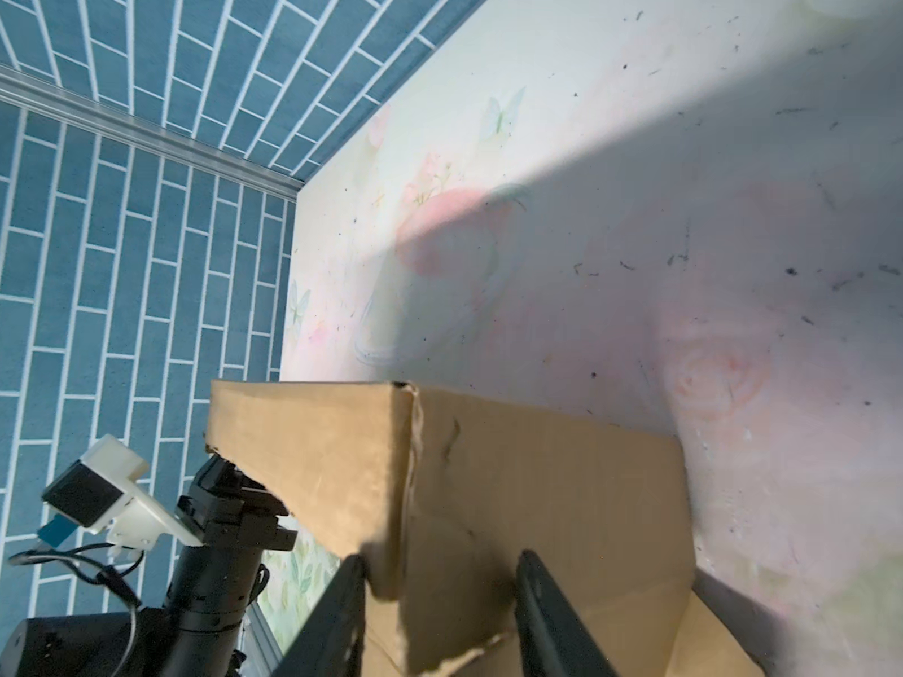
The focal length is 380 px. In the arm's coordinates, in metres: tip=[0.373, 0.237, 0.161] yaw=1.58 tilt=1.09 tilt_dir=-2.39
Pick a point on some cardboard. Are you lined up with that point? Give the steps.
Cardboard: at (435, 480)
Going straight down, the gripper lands at: (677, 515)
Gap right in the picture ≈ 0.014 m, ignoring height (the point only appears left of the landing spot because of the viewpoint)
Gap up in the picture ≈ 0.021 m
Picture right, in the arm's axes = (cos(yaw), sin(yaw)) = (cos(1.58), sin(1.58)) = (-0.009, 1.000)
Picture up, in the arm's axes = (-sin(yaw), cos(yaw)) = (-1.000, -0.009)
Move = gap right × picture right + gap up × picture up = 0.014 × (-0.009, 1.000) + 0.021 × (-1.000, -0.009) = (-0.021, 0.014) m
Goal = tip + move = (0.373, 0.237) + (-0.021, 0.014) = (0.352, 0.251) m
Distance to move = √((-0.021)² + 0.014²) = 0.025 m
Lined up (within 0.02 m)? 0.025 ≥ 0.02, so no
